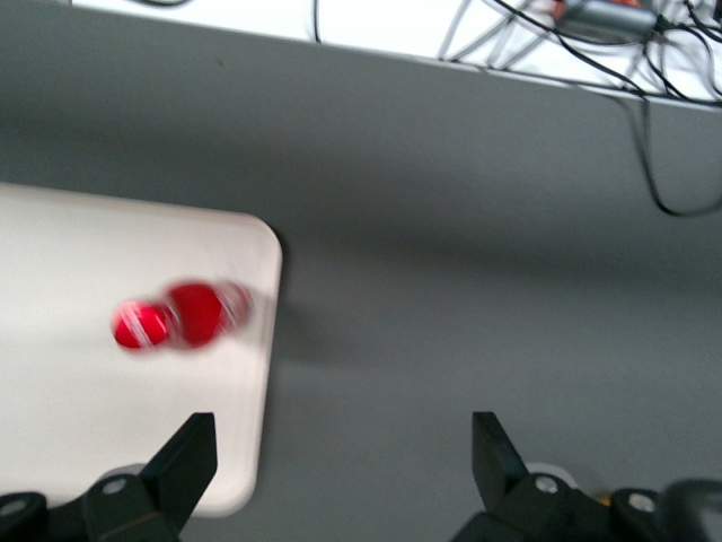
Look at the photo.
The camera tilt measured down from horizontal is 85 deg.
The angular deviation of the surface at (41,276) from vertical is 90 deg.
